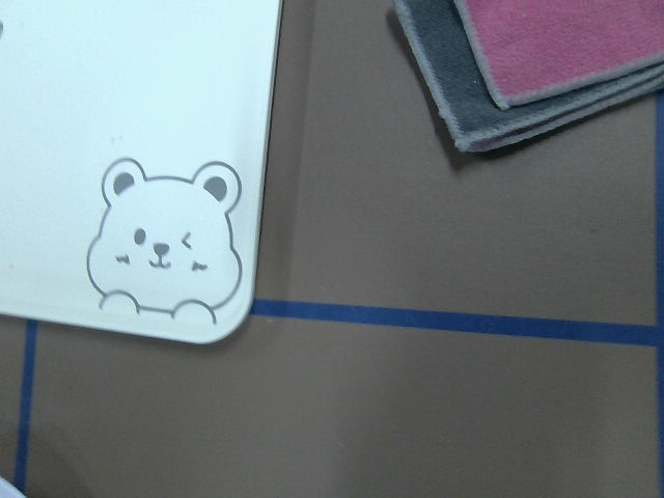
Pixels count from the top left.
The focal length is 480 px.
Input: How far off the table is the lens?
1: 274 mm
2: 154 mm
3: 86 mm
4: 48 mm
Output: 1
